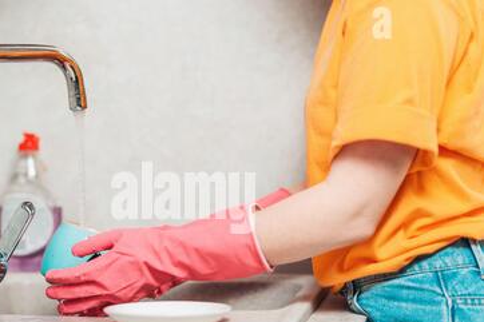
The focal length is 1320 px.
[request] The purple bottle at (x=40, y=202) and the pink rubber glove at (x=161, y=258): distance? Measure in metres. Just the number.
[reply] 0.48
[request] Tell me the actual length of the pink rubber glove at (x=161, y=258). Measure in metres. Just the number.
[reply] 0.33
[request] Now determine: the purple bottle at (x=40, y=202) or the pink rubber glove at (x=161, y=258), which is farther from the camera?
[reply] purple bottle
